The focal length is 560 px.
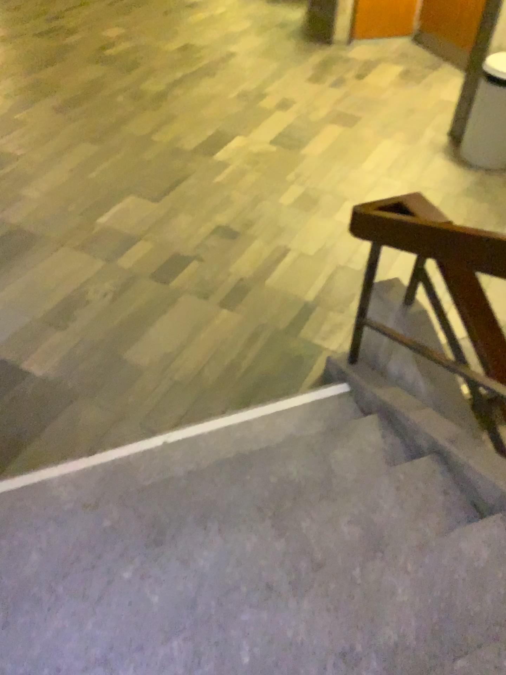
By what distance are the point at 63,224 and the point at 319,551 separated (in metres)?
2.93

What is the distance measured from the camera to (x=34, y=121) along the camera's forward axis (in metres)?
4.98

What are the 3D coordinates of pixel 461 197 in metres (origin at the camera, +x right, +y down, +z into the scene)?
(1.54, -0.98, 4.12)

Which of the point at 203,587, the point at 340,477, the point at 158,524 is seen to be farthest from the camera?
the point at 340,477

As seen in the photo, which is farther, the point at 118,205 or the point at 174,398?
the point at 118,205

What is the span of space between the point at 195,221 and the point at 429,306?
2.04 meters

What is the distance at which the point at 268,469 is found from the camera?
2150 mm

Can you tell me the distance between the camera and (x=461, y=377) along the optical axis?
191 centimetres

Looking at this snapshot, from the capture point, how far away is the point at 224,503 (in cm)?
202

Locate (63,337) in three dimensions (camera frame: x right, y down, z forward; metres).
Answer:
(-1.02, 0.04, 3.04)

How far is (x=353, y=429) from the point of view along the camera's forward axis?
2.39 metres

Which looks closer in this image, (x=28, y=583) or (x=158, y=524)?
(x=28, y=583)

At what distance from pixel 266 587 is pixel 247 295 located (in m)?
1.94

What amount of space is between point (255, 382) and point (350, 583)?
1364 millimetres

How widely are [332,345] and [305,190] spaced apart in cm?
162

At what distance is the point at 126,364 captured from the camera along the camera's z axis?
2914mm

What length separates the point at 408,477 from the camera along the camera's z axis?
203 cm

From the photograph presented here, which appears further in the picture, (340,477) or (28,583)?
(340,477)

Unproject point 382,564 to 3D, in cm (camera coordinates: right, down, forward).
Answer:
(37, 67, 161)

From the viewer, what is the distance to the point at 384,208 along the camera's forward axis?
2.24 m

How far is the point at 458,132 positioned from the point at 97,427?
3678 millimetres

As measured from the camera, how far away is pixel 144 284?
11.1ft

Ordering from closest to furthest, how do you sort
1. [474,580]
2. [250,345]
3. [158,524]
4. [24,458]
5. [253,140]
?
[474,580] → [158,524] → [24,458] → [250,345] → [253,140]
